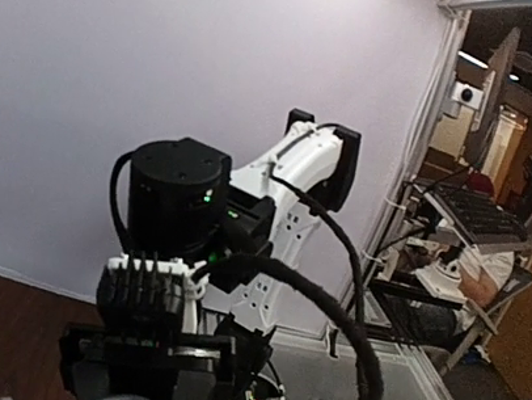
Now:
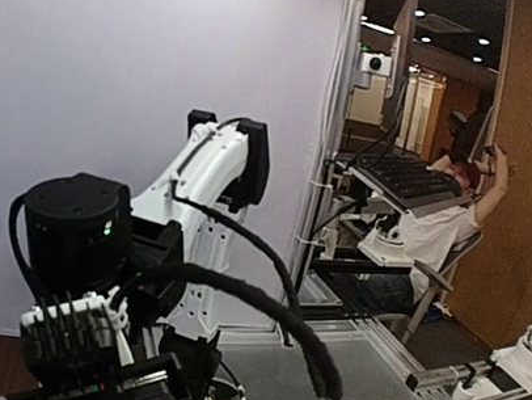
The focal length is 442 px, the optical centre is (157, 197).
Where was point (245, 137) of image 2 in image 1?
[340, 141]
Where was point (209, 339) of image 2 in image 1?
[264, 333]
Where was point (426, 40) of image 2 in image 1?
[514, 78]
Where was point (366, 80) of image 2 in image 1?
[455, 110]
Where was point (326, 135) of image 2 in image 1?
[409, 157]
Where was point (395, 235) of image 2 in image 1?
[453, 268]
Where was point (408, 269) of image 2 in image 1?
[459, 305]
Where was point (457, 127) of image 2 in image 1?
[531, 173]
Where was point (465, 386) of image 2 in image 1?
out of view
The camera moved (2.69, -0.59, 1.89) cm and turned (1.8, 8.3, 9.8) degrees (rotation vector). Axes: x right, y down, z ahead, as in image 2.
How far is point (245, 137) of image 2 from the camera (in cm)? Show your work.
In image 1: (340, 141)
Lens distortion: too large to triangulate
Depth ≈ 47.0 cm
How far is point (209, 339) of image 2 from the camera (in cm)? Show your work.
In image 1: (264, 333)
Lens distortion: too large to triangulate
Depth ≈ 57.7 cm
